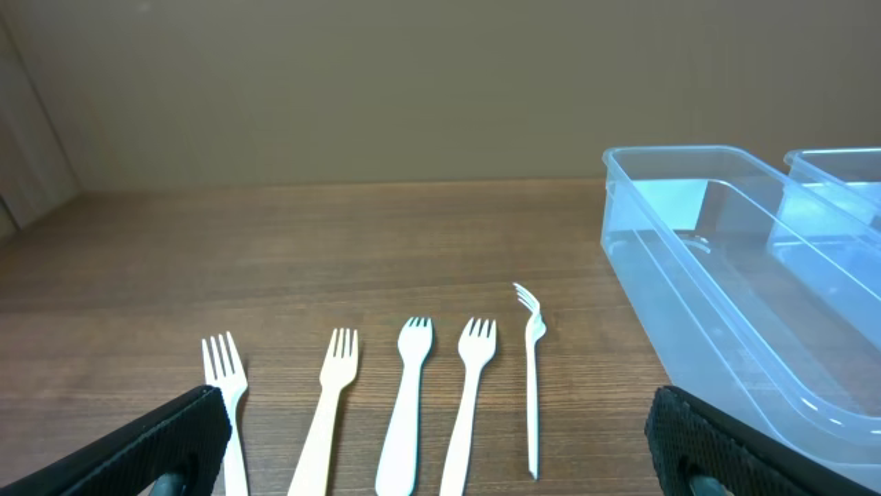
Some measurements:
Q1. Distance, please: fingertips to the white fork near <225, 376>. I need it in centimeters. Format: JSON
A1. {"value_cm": 28.9}

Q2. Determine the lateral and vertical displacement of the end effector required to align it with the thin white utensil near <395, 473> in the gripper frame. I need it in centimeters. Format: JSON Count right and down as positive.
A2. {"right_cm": -2.6, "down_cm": 15.8}

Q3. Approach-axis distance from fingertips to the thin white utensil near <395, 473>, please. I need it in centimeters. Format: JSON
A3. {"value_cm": 10.4}

